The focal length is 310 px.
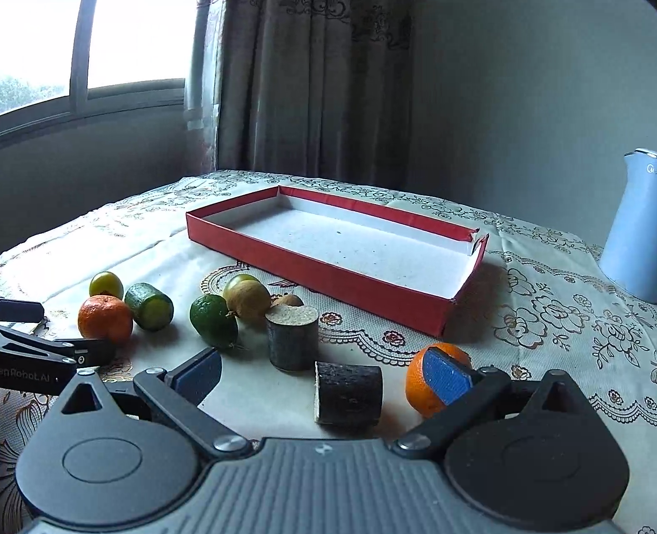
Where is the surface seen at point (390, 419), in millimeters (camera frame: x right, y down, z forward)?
(36, 87, 163)

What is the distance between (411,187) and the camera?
1.32 metres

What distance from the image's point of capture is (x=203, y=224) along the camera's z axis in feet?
1.09

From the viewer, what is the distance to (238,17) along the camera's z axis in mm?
643

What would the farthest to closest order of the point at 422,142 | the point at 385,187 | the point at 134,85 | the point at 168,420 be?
the point at 385,187 > the point at 422,142 > the point at 134,85 > the point at 168,420

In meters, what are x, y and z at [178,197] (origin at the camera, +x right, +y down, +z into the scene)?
(-0.287, -0.134, 0.543)

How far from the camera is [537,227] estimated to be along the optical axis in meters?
0.55

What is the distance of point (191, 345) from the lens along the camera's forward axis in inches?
8.06

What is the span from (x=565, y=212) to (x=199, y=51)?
1282mm

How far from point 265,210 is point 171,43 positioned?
80.5 cm

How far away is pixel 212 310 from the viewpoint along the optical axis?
0.20 metres

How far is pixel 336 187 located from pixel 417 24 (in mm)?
1049

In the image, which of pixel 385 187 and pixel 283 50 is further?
pixel 385 187

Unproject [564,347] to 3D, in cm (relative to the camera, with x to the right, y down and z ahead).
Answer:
(21.4, 7.1, 21.8)

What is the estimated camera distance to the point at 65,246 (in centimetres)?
33.4

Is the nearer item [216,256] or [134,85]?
[216,256]

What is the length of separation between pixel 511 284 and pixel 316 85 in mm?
861

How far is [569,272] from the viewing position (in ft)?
1.18

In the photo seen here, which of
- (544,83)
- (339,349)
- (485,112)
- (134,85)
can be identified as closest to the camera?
(339,349)

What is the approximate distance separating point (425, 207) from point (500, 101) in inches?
30.61

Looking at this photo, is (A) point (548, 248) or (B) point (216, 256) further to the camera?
(A) point (548, 248)

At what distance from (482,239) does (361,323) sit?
205 millimetres

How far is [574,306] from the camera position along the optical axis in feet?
0.93
